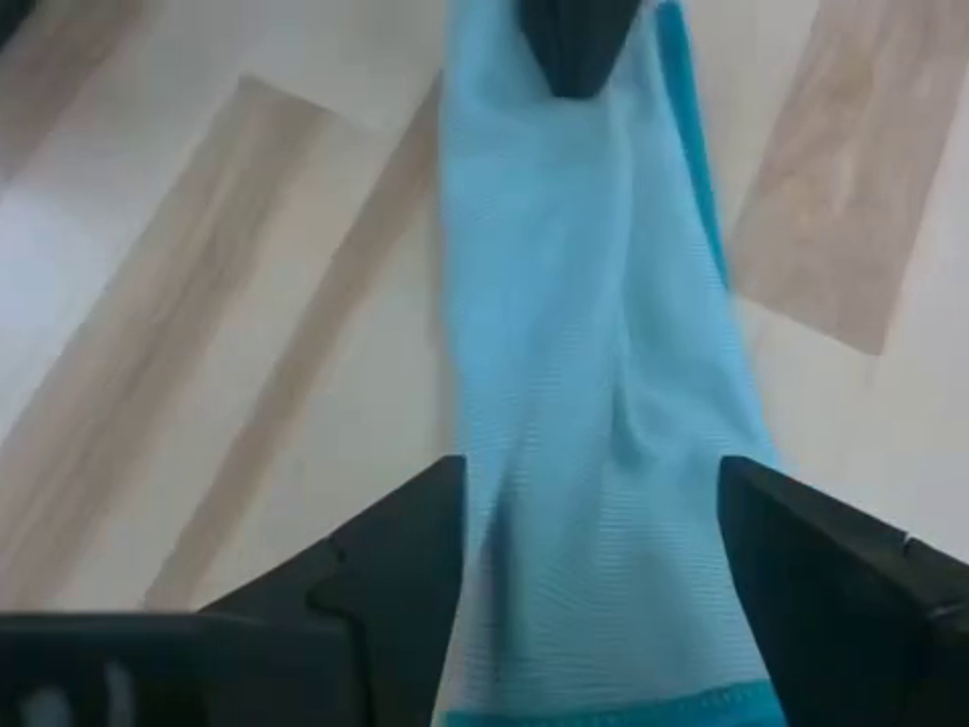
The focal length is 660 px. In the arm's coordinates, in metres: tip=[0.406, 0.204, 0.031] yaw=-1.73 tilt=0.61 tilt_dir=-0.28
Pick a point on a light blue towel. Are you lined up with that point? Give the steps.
Light blue towel: pixel (606, 396)
Going straight down, the gripper lands at: (562, 492)
Error right in the picture ≈ 0.011 m
Error up in the picture ≈ 0.022 m
Picture right, in the arm's axes = (cos(yaw), sin(yaw)) = (cos(-1.73), sin(-1.73)) = (-0.159, -0.987)
Picture up, in the arm's axes = (-sin(yaw), cos(yaw)) = (0.987, -0.159)
Move = error right · picture right + error up · picture up = 0.011 · (-0.159, -0.987) + 0.022 · (0.987, -0.159) = (0.020, -0.014) m
Target = tip + move = (0.406, 0.204) + (0.020, -0.014) = (0.426, 0.190) m
Length of the move = √(0.020² + (-0.014)²) = 0.024 m
Lined up (within 0.02 m)? 0.024 ≥ 0.02, so no
